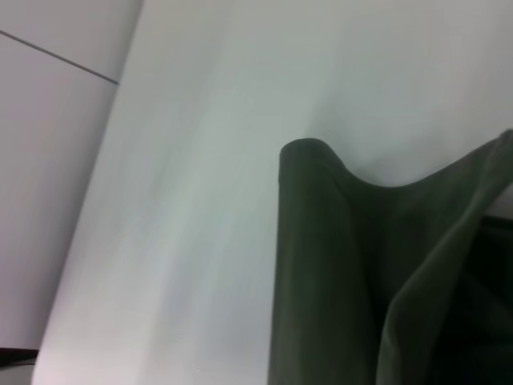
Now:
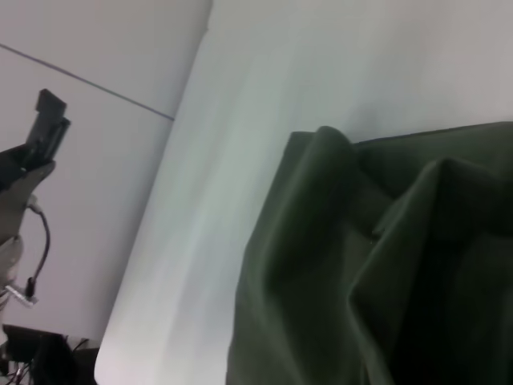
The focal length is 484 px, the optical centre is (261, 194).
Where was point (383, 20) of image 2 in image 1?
[470, 27]
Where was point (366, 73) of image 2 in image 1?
[444, 103]
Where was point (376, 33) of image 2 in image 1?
[458, 44]
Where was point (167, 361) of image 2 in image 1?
out of view
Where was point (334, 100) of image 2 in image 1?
[386, 129]
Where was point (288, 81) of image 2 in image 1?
[299, 77]
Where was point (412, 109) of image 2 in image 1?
out of view
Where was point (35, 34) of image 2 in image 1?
out of view
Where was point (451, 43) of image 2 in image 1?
out of view
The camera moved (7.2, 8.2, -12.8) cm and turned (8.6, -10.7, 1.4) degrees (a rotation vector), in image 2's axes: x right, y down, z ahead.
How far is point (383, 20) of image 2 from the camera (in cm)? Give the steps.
Match in image 1: (470, 27)
Lens distortion: small
Without the rotation = (470, 27) rotated by (-8.6, 10.7, -1.4) degrees = (572, 86)
Disparity in x = 572 - 383 = 189 px
Pixels from centre = 572 - 261 = 311 px
Depth = (focal length · move right - pixels from centre · move ahead) / disparity = (484 · 7.2 - 311 · (-12.8)) / 189 = (3484.8 - (-3980.8)) / 189 = 7465.6 / 189 = 39.5 cm
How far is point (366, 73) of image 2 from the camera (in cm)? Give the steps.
Match in image 1: (444, 103)
Lens distortion: small
Without the rotation = (444, 103) rotated by (-8.6, 10.7, -1.4) degrees = (550, 166)
Disparity in x = 550 - 366 = 184 px
Pixels from centre = 550 - 261 = 289 px
Depth = (focal length · move right - pixels from centre · move ahead) / disparity = (484 · 7.2 - 289 · (-12.8)) / 184 = (3484.8 - (-3699.2)) / 184 = 7184 / 184 = 39.0 cm
